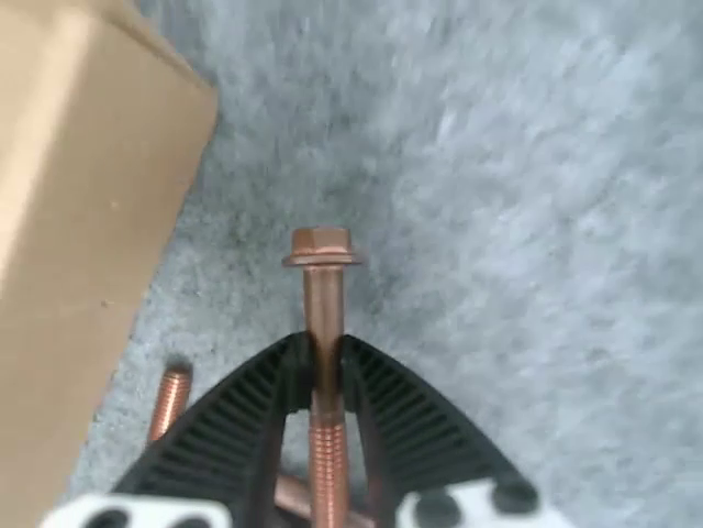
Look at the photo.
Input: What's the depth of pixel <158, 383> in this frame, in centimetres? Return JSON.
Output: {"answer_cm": 17.0}
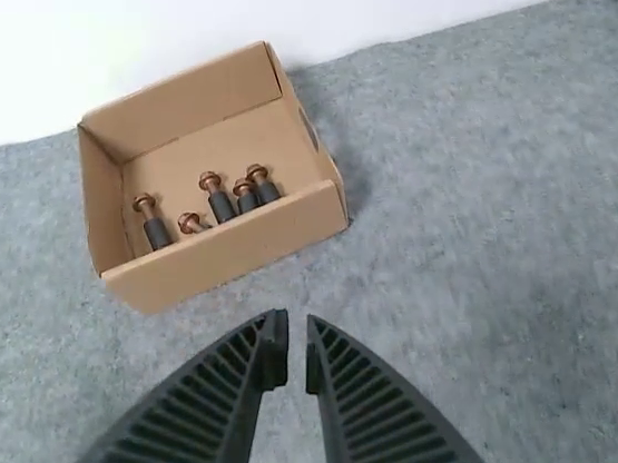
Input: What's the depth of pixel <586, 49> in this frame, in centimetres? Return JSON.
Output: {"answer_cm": 47.4}
